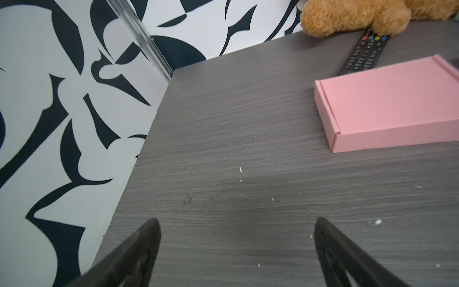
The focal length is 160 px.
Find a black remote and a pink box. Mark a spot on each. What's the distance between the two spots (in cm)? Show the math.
Black remote: at (362, 59), depth ≈ 28.8 cm
Pink box: at (391, 106), depth ≈ 20.4 cm
Gap across the image ≈ 9.8 cm
Depth gap = 28.8 - 20.4 = 8.4 cm
Distance = √(gap across the image² + depth gap²) = √(9.8² + 8.4²) = 12.9 cm
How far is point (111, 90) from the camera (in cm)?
40.4
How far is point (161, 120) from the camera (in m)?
0.42
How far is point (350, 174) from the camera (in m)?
0.21
